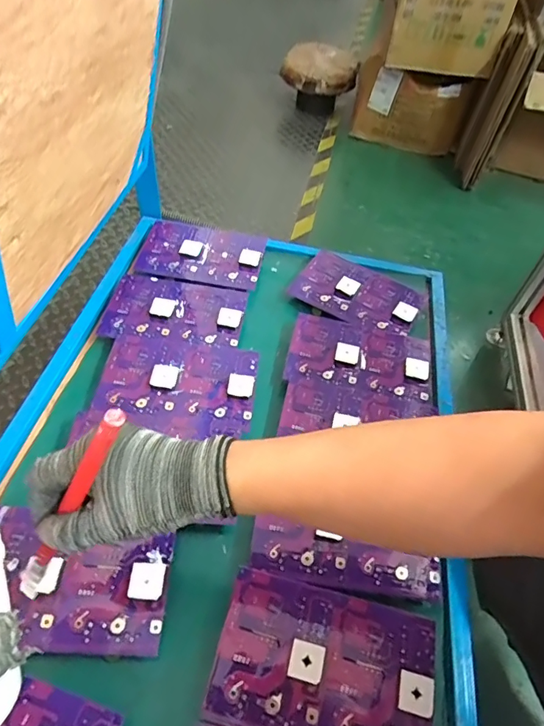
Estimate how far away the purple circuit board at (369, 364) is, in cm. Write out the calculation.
Edges: (288, 348), (432, 382)
Actual size ≈ 21.0 cm
Apparent size = √((432 - 288)² + (382 - 348)²) = 148 px
Focal length ≈ 470 px
Distance from the camera = focal length · actual size / apparent size = 470 · 21.0 / 148 = 66.7 cm
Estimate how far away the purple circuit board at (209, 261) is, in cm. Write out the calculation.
Edges: (141, 245), (259, 266)
Actual size ≈ 20.2 cm
Apparent size = √((259 - 141)² + (266 - 245)²) = 120 px
Distance from the camera = focal length · actual size / apparent size = 470 · 20.2 / 120 = 79.1 cm
